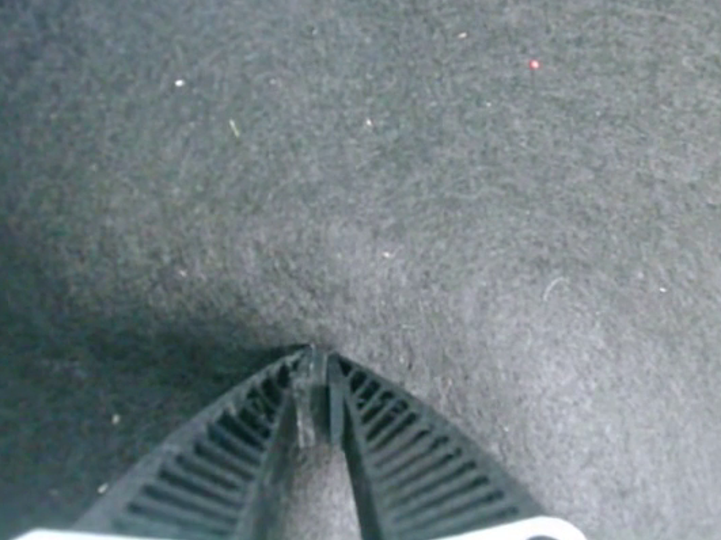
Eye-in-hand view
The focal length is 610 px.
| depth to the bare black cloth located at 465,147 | 14.6 cm |
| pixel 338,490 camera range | 13.4 cm |
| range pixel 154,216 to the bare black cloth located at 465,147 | 7.3 cm |
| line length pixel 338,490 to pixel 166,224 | 6.9 cm |
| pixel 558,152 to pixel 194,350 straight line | 9.7 cm |
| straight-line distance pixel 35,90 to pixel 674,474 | 17.2 cm |
